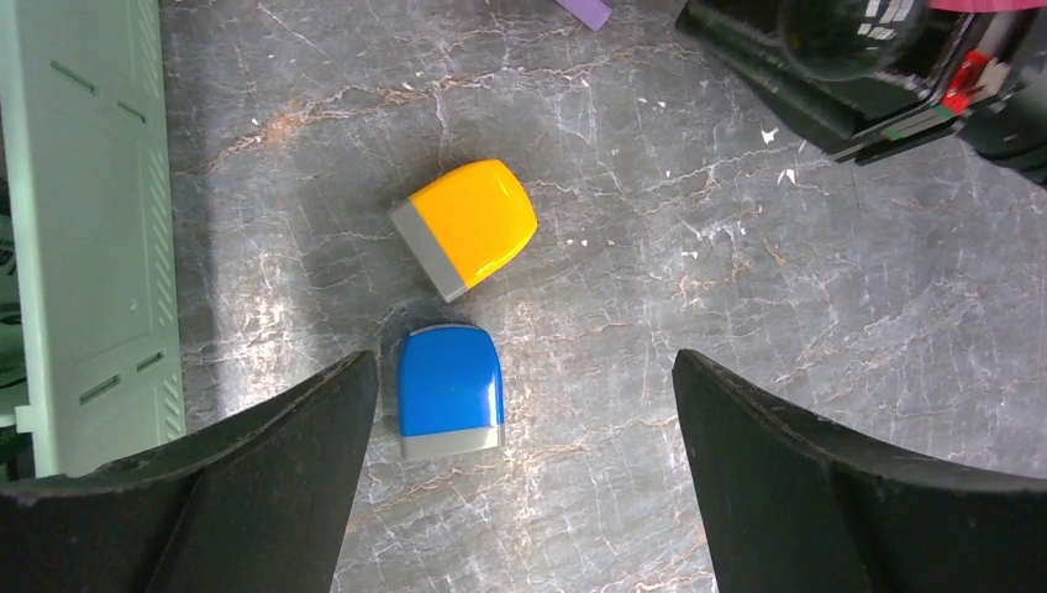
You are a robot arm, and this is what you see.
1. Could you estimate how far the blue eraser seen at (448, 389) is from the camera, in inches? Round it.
In camera coordinates, the blue eraser seen at (448, 389) has a depth of 8 in.
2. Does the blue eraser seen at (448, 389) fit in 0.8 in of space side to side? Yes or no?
No
